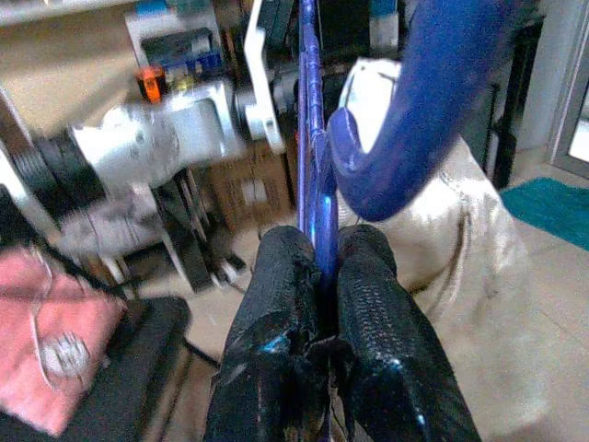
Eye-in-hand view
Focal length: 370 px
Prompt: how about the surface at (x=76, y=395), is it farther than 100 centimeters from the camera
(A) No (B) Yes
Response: (A)

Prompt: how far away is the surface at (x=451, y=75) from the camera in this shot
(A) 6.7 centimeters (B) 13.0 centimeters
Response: (A)

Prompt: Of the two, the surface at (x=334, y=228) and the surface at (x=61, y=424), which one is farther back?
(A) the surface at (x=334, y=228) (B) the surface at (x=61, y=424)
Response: (B)

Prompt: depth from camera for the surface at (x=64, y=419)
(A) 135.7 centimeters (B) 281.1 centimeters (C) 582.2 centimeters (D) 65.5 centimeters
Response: (D)

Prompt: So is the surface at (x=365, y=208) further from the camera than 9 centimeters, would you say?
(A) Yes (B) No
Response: (B)

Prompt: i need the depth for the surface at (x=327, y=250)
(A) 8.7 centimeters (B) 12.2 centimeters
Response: (A)

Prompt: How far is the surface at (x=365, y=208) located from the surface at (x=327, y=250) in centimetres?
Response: 2.0 centimeters

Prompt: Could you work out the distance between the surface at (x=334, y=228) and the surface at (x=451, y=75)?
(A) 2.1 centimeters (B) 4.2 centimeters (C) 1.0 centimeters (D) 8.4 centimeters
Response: (B)

